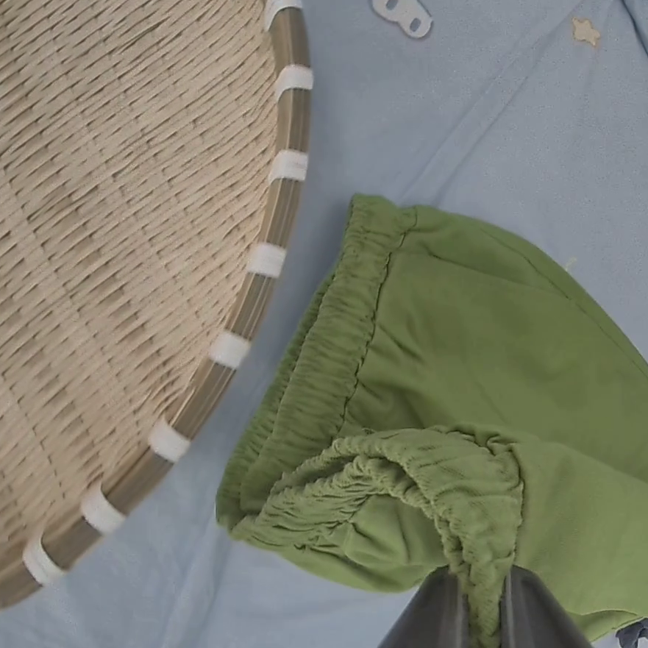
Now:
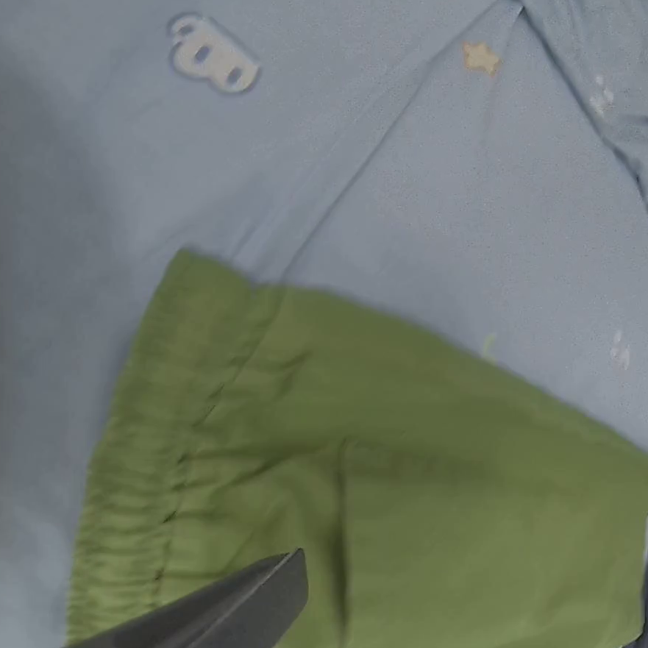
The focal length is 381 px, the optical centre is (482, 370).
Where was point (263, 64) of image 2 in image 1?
[435, 19]
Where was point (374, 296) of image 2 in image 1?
[499, 211]
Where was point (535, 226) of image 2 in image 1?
[613, 178]
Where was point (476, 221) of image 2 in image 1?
[572, 167]
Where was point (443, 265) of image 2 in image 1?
[547, 197]
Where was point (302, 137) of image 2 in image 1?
[460, 82]
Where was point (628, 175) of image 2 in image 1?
out of view
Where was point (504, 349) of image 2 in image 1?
[580, 273]
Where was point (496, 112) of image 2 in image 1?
[593, 80]
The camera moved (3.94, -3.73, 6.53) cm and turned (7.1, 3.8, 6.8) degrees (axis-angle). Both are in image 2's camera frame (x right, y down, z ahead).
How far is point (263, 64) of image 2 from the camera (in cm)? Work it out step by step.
Match in image 1: (435, 19)
Lens distortion: too large to triangulate
Depth ≈ 13.7 cm
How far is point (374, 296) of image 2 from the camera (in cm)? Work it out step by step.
Match in image 1: (499, 211)
Lens distortion: too large to triangulate
Depth ≈ 18.9 cm
